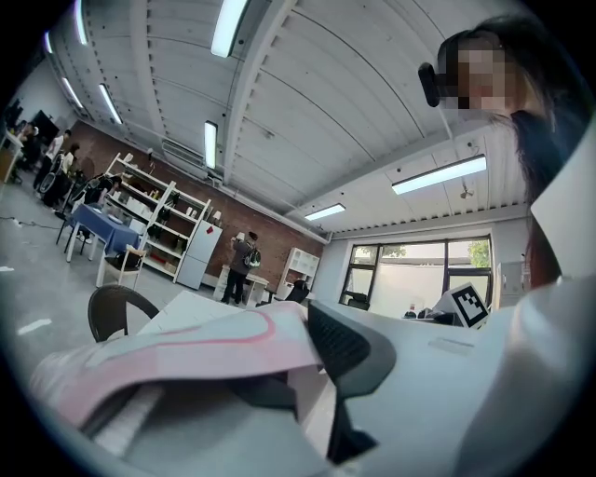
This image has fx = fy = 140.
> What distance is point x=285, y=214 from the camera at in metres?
4.21 m
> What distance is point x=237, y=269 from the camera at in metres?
2.76 m
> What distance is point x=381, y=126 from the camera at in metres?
1.25 m
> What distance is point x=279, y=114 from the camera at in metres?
1.50 m
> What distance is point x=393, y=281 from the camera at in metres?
3.00 m
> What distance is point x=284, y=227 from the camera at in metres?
4.52 m
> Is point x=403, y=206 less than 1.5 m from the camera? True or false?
false
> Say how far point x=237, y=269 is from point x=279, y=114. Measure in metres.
2.84 m
